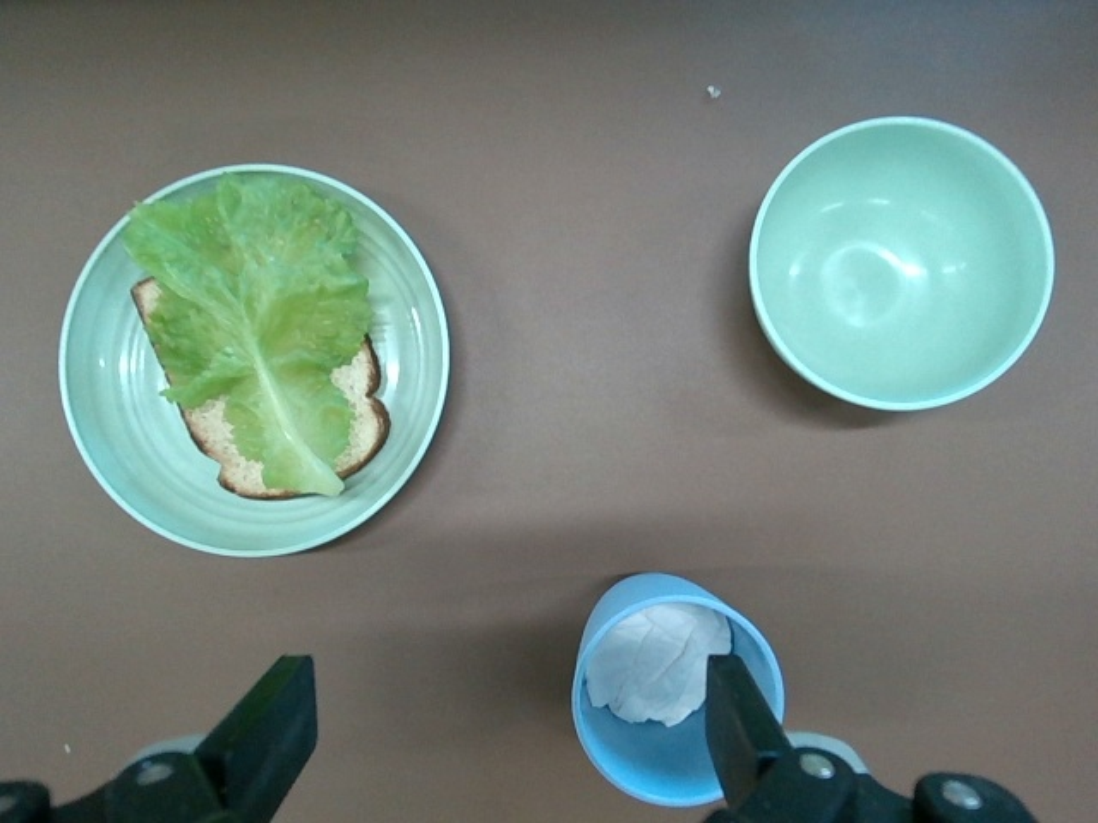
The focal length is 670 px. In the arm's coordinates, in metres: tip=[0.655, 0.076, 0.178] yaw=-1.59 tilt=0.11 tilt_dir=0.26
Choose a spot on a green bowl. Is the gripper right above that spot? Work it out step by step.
Green bowl: at (901, 239)
Where the gripper would land: (546, 541)
Offset right in the image ≈ 0.185 m
Offset up in the image ≈ 0.155 m
Image right, in the arm's axes = (cos(yaw), sin(yaw)) = (cos(-1.59), sin(-1.59)) = (-0.019, -1.000)
Image up, in the arm's axes = (-sin(yaw), cos(yaw)) = (1.000, -0.019)
Move = offset right × image right + offset up × image up = 0.185 × (-0.019, -1.000) + 0.155 × (1.000, -0.019) = (0.151, -0.188) m
Target = tip + move = (0.655, 0.076) + (0.151, -0.188) = (0.806, -0.112) m
Distance to move = √(0.151² + (-0.188)²) = 0.241 m
Lined up (within 0.02 m)? 0.241 ≥ 0.02, so no
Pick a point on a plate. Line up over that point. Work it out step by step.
Plate: at (131, 436)
Where the gripper would land: (546, 541)
Offset right in the image ≈ -0.217 m
Offset up in the image ≈ 0.060 m
Image right, in the arm's axes = (cos(yaw), sin(yaw)) = (cos(-1.59), sin(-1.59)) = (-0.019, -1.000)
Image up, in the arm's axes = (-sin(yaw), cos(yaw)) = (1.000, -0.019)
Move = offset right × image right + offset up × image up = -0.217 × (-0.019, -1.000) + 0.060 × (1.000, -0.019) = (0.064, 0.216) m
Target = tip + move = (0.655, 0.076) + (0.064, 0.216) = (0.719, 0.292) m
Distance to move = √(0.064² + 0.216²) = 0.225 m
Already lined up (within 0.02 m)? 0.225 ≥ 0.02, so no
